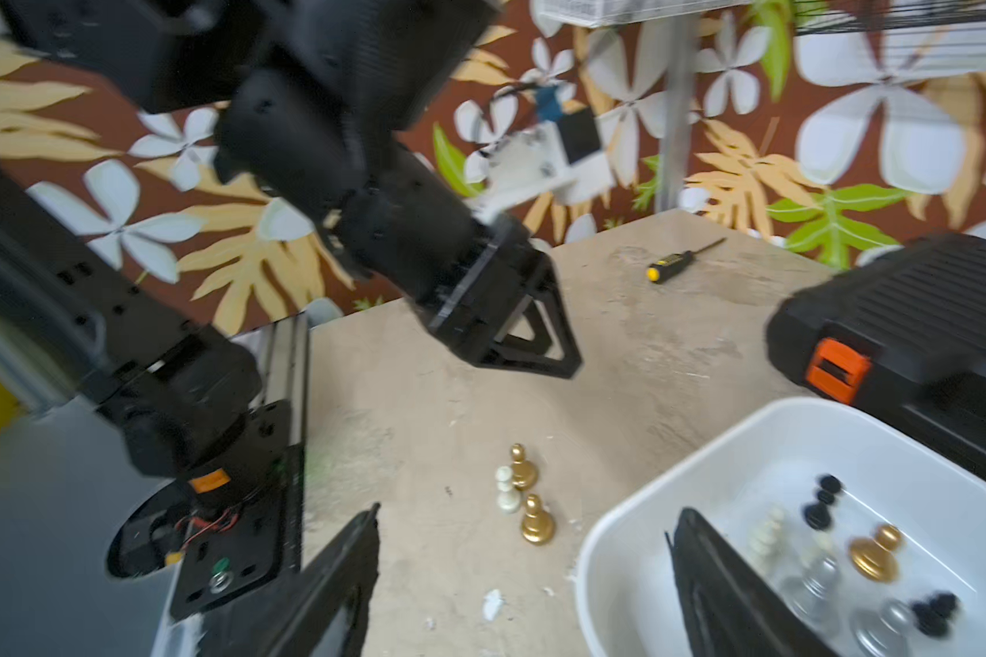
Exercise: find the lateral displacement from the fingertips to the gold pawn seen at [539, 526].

1.1cm right, roughly.

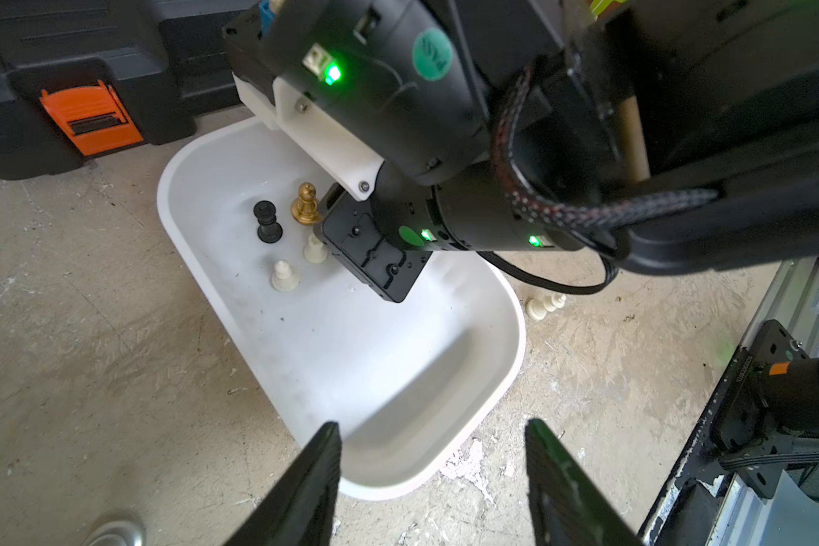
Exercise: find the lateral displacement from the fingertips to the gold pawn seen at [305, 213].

10.8cm left, roughly.

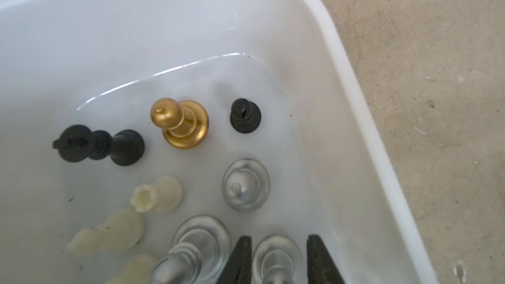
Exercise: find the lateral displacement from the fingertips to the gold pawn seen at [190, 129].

4.8cm left, roughly.

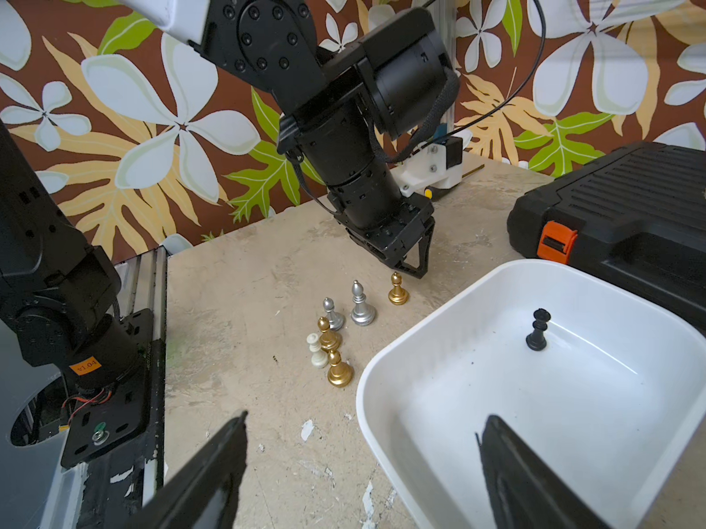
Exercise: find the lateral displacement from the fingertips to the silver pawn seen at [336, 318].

3.4cm left, roughly.

